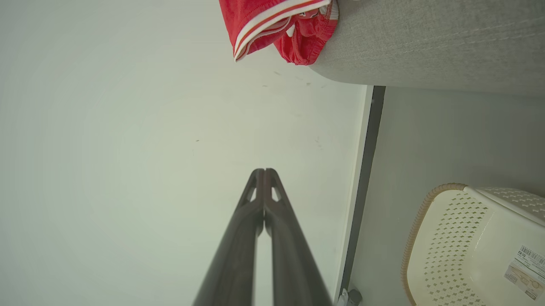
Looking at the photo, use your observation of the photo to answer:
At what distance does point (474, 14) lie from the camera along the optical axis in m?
0.114

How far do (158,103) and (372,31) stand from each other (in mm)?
550

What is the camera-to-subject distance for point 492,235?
37.8cm

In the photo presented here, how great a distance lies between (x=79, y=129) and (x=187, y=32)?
1.331 ft

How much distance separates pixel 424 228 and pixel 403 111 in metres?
0.330

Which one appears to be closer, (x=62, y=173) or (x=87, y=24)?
(x=87, y=24)

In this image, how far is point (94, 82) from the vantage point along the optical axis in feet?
1.690

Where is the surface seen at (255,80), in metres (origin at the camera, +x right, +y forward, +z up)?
(-0.048, 0.567, 0.246)

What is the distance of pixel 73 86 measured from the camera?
511mm

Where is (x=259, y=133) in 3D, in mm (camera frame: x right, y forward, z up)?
(-41, 633, 111)

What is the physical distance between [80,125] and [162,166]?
0.783 feet

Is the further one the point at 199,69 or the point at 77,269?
the point at 77,269

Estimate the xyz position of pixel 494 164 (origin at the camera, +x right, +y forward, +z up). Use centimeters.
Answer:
(41.3, 36.4, 1.0)

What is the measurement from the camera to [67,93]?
514 millimetres

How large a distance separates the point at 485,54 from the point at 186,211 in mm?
772

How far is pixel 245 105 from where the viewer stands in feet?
1.944

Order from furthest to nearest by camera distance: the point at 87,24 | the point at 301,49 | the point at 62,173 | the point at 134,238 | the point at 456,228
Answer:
1. the point at 134,238
2. the point at 62,173
3. the point at 87,24
4. the point at 456,228
5. the point at 301,49

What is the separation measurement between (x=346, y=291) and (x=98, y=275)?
1039mm

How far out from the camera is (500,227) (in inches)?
14.24

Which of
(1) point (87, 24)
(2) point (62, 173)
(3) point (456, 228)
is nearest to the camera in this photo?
(3) point (456, 228)

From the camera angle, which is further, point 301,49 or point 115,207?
point 115,207

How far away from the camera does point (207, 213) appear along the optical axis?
28.91 inches

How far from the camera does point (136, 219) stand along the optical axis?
70.4cm
